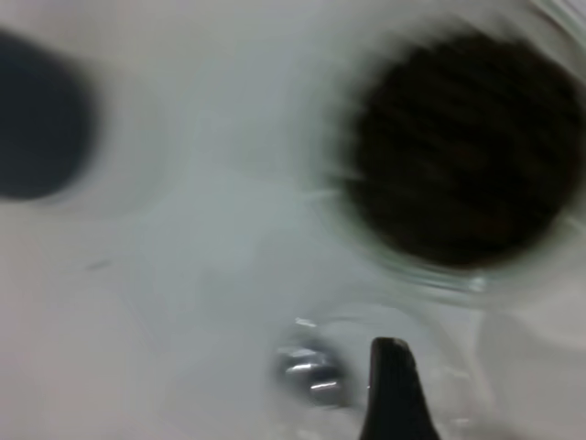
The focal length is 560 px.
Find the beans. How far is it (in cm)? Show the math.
Location: (468, 148)
Opposite edges: (392, 247), (538, 52)
Size in pixels = √((538 − 392)² + (247 − 52)²) = 244 px
Physical size ≈ 9.6 cm
Distance = focal length × physical size ÷ size in pixels = 560 × 9.6 ÷ 244 = 22.0 cm
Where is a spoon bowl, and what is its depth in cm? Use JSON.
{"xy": [307, 372], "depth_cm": 25.3}
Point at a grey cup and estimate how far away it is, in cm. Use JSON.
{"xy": [36, 114], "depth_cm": 29.1}
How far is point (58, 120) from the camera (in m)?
0.299
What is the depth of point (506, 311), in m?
0.221
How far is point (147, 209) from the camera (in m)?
0.300
